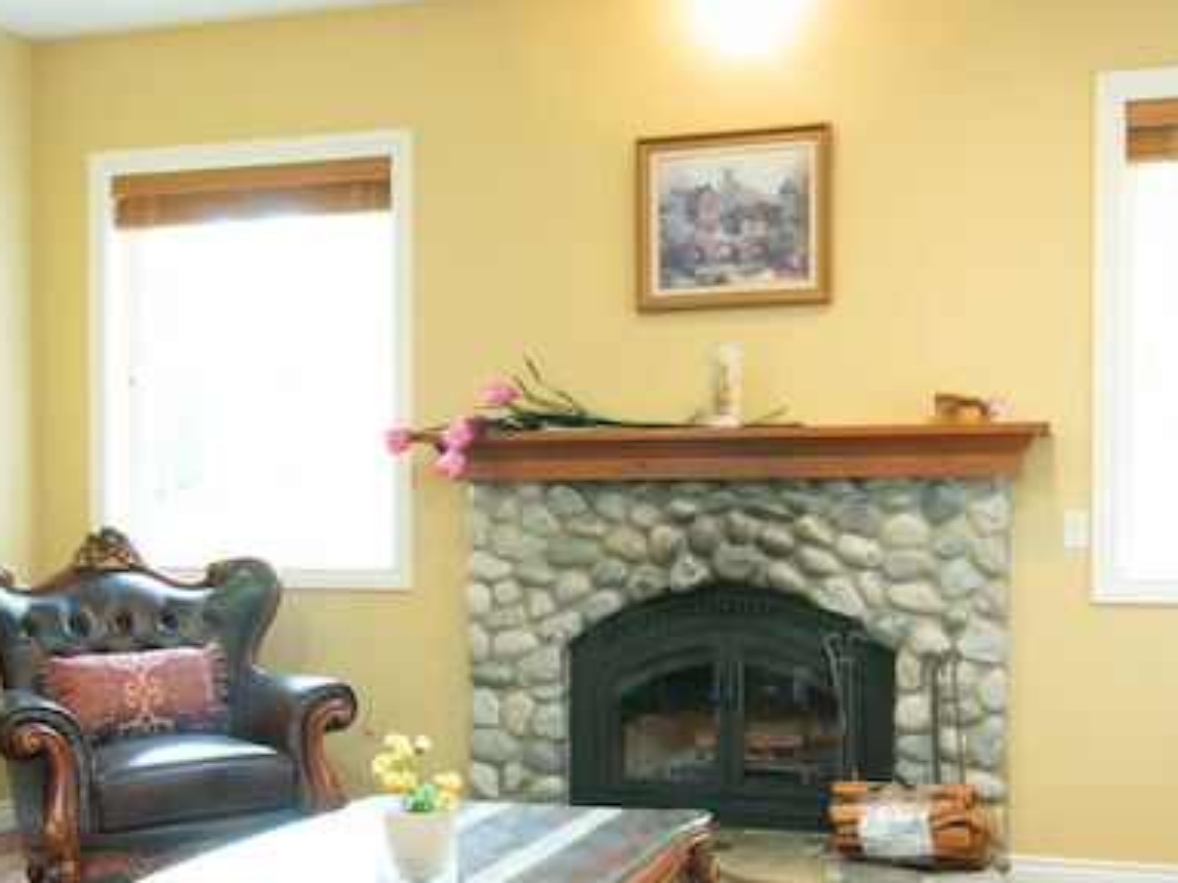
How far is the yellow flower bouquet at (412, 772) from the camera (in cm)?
240.6
